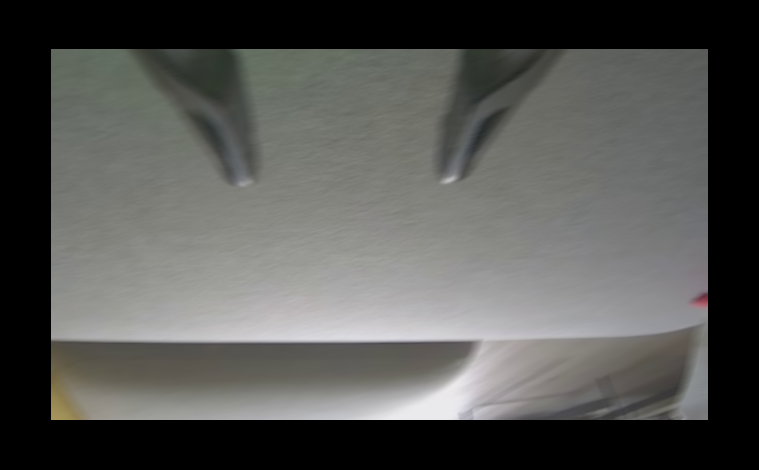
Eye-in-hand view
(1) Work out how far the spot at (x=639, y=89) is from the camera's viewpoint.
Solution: Estimated at 19.7 centimeters.
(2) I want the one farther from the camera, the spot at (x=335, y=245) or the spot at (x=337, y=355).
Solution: The spot at (x=337, y=355) is the farther one.
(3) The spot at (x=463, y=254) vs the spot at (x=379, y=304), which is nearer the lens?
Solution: That would be the spot at (x=463, y=254).
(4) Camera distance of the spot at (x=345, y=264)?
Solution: Around 27.3 centimeters.
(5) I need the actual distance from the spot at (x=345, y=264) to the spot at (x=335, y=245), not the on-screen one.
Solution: My estimate is 2.3 centimeters.
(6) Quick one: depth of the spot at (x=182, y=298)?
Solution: 28.4 centimeters or so.
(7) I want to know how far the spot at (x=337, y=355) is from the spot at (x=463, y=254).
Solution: Roughly 35.4 centimeters.
